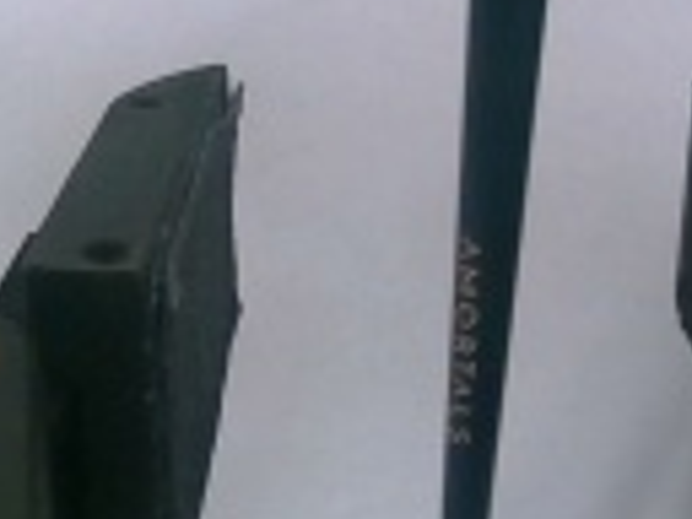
| more remote of the surface at column 402, row 451 and the surface at column 13, row 348 | the surface at column 402, row 451 |
| range to the surface at column 332, row 348 | 0.21 m |
| excess range of the surface at column 413, row 262 relative to the surface at column 100, row 500 | 0.15 m |
